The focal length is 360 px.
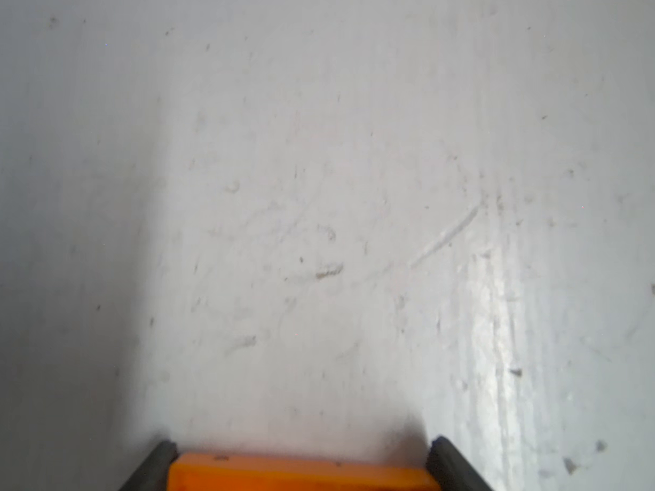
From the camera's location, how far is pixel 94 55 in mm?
115

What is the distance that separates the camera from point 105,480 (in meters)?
0.092

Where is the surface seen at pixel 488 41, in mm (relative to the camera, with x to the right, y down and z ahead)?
(53, -63, 124)

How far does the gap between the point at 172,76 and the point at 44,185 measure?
0.052 m

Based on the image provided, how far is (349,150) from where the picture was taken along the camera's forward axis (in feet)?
0.374

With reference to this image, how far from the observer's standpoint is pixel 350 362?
101 millimetres

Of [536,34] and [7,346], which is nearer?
[7,346]

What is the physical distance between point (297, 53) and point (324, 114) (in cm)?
2.3

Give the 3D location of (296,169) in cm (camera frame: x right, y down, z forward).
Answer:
(-1.0, -2.2, 11.2)

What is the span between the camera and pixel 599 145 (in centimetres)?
11.9

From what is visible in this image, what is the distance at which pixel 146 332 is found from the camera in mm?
100

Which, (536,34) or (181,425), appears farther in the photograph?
(536,34)

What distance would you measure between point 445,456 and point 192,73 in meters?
0.126

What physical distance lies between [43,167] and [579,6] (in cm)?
18.3

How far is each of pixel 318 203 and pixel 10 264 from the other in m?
0.095

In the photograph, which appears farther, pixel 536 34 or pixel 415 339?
pixel 536 34

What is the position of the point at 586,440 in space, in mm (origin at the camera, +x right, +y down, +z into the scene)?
(69, 49, 102)

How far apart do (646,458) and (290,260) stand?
0.108 metres

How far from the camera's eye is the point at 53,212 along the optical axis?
0.105 metres

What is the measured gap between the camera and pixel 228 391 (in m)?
0.098

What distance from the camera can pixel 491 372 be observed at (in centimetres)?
10.4
